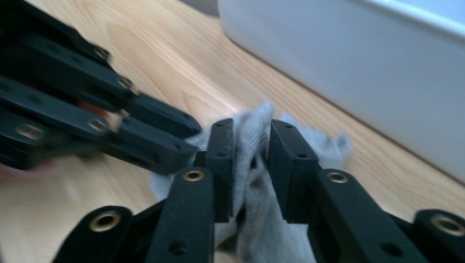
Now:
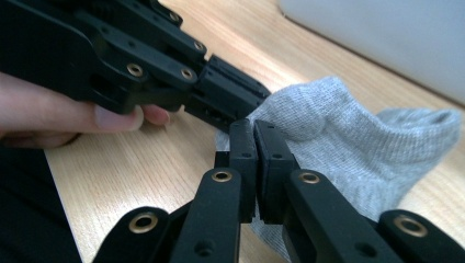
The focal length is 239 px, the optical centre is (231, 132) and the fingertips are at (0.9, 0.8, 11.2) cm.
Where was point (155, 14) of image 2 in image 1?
[76, 55]
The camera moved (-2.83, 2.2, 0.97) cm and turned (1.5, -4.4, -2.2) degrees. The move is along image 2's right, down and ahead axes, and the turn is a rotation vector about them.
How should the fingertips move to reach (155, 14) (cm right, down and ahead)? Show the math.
Same point in image 1: (76, 55)
Lens distortion: small
Corrected for the turn = (76, 55) rotated by (-1.5, 4.4, 2.2) degrees = (105, 60)
Parallax in x = 105 − 155 = -50 px
Pixels from centre = 105 − 231 = -126 px
Depth = (focal length × move right − pixels from centre × move ahead) ÷ parallax = (239 × (-2.83) − (-126) × 0.97) ÷ (-50) = (-676.37 − (-122.22)) ÷ (-50) = -554.15 ÷ (-50) = 11.1 cm
Right of the camera = (x − centre x) × depth ÷ focal length = (155 − 231) × 11.1 ÷ 239 = -3.5 cm
Down from the camera = (y − centre y) × depth ÷ focal length = (14 − 132) × 11.1 ÷ 239 = -5.5 cm
Offset = (right, down, depth) − fingertips = (-3.5, -5.5, 11.1) − (0.9, 0.8, 11.2) = (-4.4, -6.3, -0.1) cm
Would the fingertips close on that exact spot? no
